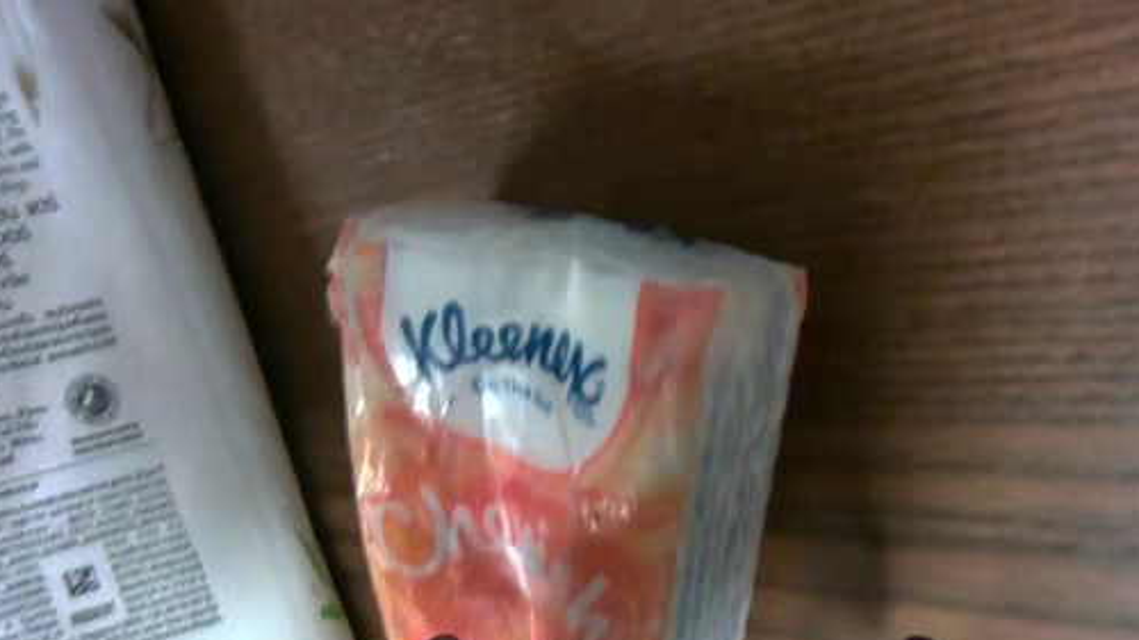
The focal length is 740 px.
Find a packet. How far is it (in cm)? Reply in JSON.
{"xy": [568, 342], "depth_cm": 7.9}
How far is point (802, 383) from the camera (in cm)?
9.8
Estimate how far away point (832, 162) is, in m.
0.09
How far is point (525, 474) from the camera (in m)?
0.09
